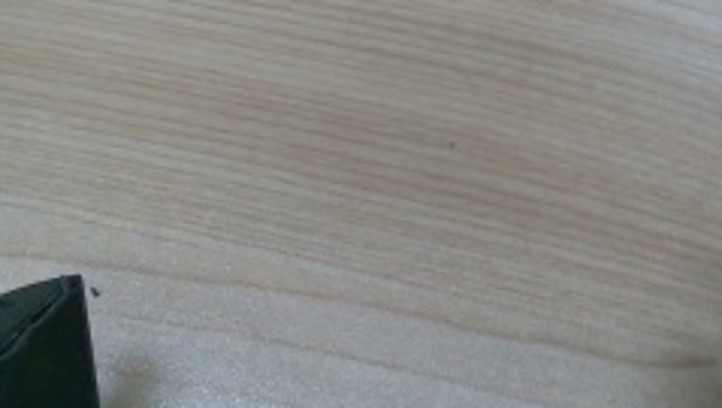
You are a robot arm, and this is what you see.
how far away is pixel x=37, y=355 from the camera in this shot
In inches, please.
Approx. 2.8in.
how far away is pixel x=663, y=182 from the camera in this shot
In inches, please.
Approx. 4.5in.
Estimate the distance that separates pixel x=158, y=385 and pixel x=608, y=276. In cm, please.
Approx. 7.2cm.
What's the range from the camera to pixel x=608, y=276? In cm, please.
Approx. 10.5cm.
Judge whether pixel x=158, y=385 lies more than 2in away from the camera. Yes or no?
Yes.
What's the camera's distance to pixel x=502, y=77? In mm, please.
Approx. 126mm.
